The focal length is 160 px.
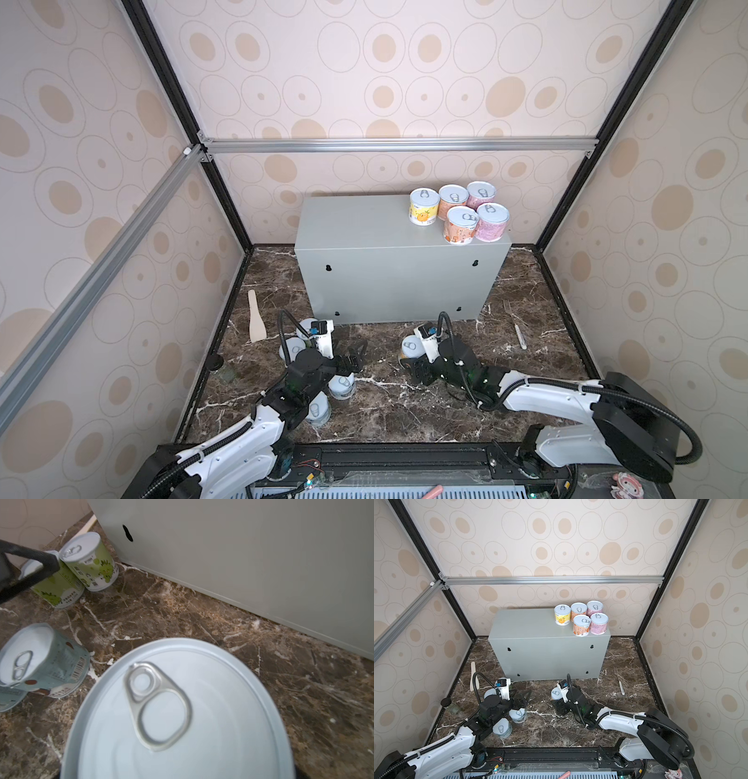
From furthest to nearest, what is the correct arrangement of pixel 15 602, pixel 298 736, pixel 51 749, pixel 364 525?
pixel 15 602, pixel 51 749, pixel 298 736, pixel 364 525

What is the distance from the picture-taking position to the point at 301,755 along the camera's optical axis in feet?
0.475

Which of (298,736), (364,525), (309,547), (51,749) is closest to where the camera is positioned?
(364,525)

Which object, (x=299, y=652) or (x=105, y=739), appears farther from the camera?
(x=299, y=652)

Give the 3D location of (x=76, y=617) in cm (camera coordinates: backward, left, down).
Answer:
(-27.4, 19.9, -3.7)

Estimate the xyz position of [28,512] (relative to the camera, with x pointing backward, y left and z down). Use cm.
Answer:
(-41.3, 44.1, -32.8)

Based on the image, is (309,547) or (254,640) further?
(254,640)

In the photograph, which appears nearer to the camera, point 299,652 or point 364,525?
point 364,525

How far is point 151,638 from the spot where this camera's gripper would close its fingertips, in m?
0.149

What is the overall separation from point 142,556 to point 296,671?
0.268 metres

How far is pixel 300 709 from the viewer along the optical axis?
16.0 cm

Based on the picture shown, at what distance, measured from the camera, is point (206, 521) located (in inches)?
6.03

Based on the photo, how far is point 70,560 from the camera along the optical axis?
246 millimetres

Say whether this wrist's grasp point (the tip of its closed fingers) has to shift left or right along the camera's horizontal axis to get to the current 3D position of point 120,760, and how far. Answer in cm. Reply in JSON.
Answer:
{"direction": "left", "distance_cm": 1.9}

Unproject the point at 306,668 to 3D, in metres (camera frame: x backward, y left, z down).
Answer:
(-0.176, -0.128, 0.029)

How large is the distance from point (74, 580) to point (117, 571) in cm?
7.9

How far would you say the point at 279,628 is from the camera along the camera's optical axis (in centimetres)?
20.1

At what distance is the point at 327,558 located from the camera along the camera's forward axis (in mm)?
123

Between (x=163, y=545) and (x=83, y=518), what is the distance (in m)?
0.435

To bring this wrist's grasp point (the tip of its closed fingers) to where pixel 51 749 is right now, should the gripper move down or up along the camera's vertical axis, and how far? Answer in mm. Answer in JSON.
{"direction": "down", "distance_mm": 73}

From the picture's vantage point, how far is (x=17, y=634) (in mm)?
188

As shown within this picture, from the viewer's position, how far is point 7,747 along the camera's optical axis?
190mm

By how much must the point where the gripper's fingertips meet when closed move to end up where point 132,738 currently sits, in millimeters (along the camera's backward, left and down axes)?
(36, 15, -15)

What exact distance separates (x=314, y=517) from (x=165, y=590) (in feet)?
0.647

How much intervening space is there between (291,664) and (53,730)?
29.4cm

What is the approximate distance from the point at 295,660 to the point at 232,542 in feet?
0.452

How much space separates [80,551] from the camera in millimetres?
254
